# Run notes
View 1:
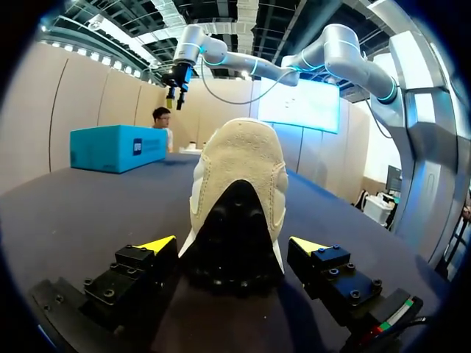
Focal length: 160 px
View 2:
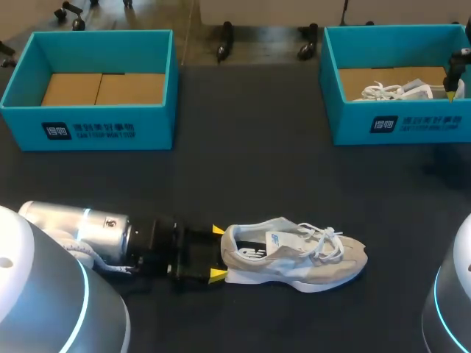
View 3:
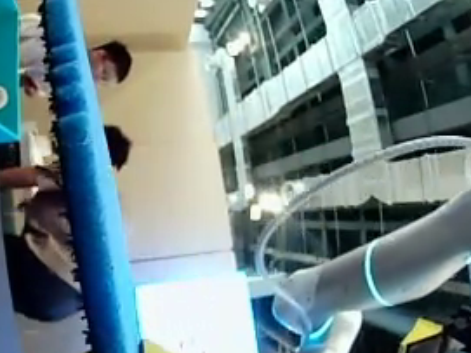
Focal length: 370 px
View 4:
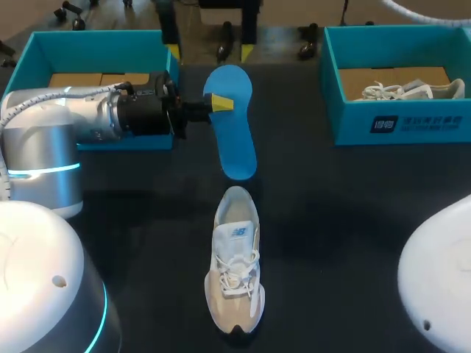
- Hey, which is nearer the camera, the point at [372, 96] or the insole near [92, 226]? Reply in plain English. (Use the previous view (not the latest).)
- Of the two, the point at [372, 96] and the insole near [92, 226], the one nearest the camera is the insole near [92, 226].
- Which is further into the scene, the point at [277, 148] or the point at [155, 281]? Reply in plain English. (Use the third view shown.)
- Of the point at [277, 148] and the point at [155, 281], the more distant from the viewpoint is the point at [277, 148].
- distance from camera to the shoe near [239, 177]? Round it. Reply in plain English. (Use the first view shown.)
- From the lens, the shoe near [239, 177] is about 9 cm away.
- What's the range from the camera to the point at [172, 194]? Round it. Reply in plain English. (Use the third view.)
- The estimated depth of the point at [172, 194] from the camera is 244 cm.
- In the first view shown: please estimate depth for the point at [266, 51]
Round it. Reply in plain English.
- The estimated depth of the point at [266, 51] from the camera is 357 cm.
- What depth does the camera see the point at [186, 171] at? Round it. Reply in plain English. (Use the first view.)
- The point at [186, 171] lies at roughly 49 cm from the camera.
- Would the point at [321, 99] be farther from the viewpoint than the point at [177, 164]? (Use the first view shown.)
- yes
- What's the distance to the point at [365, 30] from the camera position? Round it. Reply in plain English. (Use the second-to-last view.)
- The camera sees the point at [365, 30] at a depth of 443 cm.
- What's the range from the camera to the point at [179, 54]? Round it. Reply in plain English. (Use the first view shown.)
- The estimated depth of the point at [179, 54] from the camera is 42 cm.
